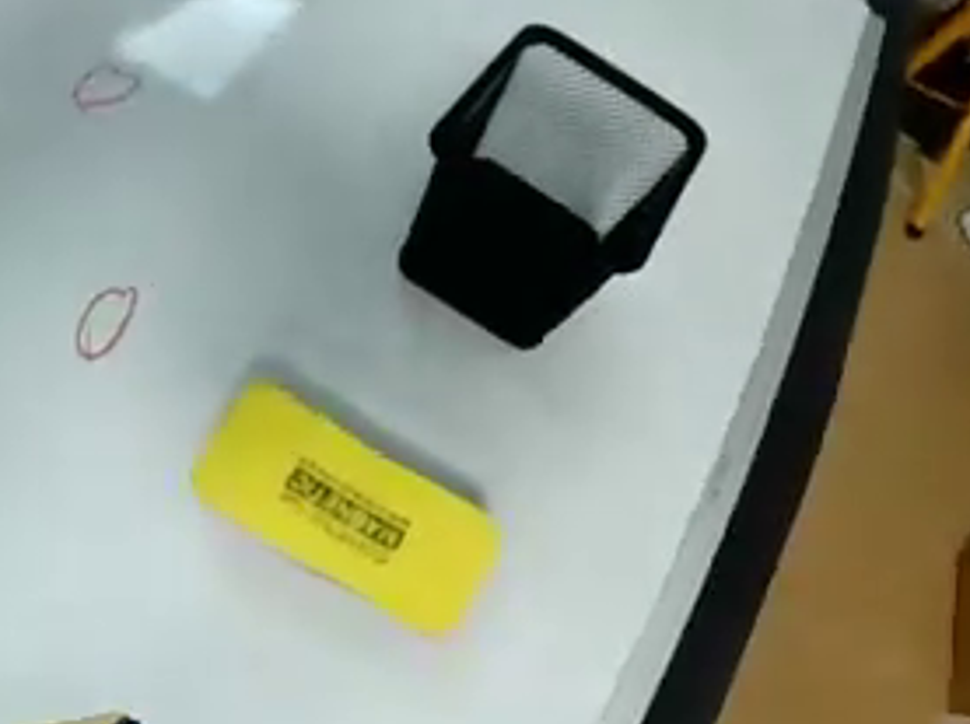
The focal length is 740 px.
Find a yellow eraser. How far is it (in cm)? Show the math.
Position in the image: (358, 519)
Opposite edges: (313, 566), (380, 455)
Size in pixels = √((380 - 313)² + (566 - 455)²) = 130 px
Physical size ≈ 4.6 cm
Depth = focal length × physical size / size in pixels = 740 × 4.6 / 130 = 26.2 cm
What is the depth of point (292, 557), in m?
0.263
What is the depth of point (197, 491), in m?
0.235
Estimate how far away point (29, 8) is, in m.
0.266
